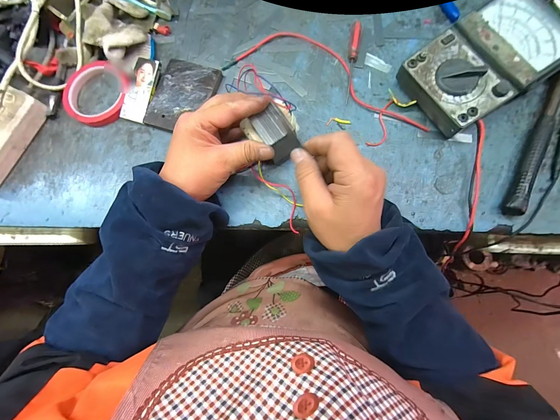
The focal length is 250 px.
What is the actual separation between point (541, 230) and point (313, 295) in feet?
0.912

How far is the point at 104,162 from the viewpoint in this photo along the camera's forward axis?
35.6 centimetres

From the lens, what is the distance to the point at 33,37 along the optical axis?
37.4cm

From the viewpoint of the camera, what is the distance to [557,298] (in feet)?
3.265

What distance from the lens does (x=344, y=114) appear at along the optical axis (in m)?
0.341

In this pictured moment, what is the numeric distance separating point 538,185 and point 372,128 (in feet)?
0.675

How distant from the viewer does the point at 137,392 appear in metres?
0.182

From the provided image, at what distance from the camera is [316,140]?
23.9cm

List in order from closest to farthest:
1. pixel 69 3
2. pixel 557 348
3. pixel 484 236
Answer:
pixel 484 236 → pixel 69 3 → pixel 557 348

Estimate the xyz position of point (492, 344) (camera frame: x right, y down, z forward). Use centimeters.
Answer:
(85.3, 53.9, 101.4)

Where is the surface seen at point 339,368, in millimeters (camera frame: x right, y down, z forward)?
(43, 114, 181)

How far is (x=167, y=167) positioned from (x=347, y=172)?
186mm

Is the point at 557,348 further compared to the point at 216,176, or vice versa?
the point at 557,348

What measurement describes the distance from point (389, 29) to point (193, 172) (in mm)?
343

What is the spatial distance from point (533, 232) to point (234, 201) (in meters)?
0.357

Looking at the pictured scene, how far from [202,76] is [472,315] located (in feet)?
4.240

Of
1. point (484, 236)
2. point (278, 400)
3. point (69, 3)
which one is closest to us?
point (278, 400)

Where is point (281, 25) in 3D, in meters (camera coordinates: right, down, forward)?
(0.002, -0.274, 0.375)

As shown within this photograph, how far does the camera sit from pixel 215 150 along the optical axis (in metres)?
0.266

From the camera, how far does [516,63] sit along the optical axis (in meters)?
0.280

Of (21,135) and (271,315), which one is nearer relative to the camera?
(271,315)

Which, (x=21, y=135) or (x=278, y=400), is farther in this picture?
(x=21, y=135)

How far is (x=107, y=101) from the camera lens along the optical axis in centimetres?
37.9
